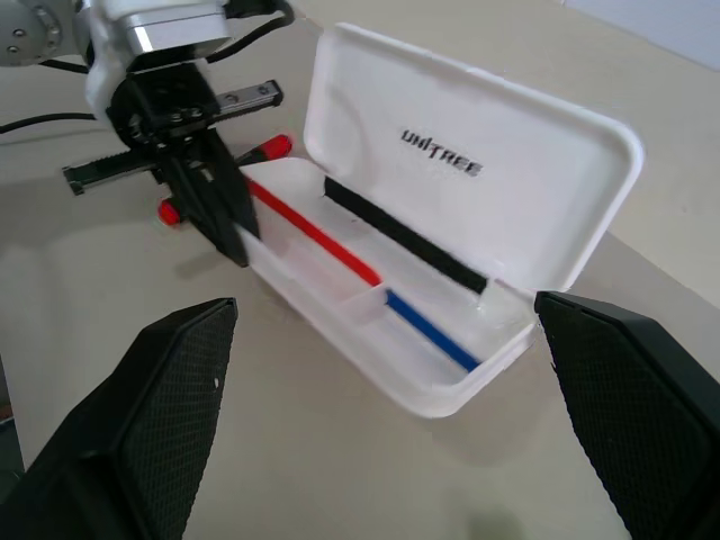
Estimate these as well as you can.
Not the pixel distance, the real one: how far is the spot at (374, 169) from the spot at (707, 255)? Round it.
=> 26 centimeters
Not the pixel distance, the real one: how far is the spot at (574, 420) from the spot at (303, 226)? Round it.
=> 22 centimeters
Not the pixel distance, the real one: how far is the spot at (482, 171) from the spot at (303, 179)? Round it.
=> 13 centimeters
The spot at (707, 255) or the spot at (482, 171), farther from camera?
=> the spot at (707, 255)
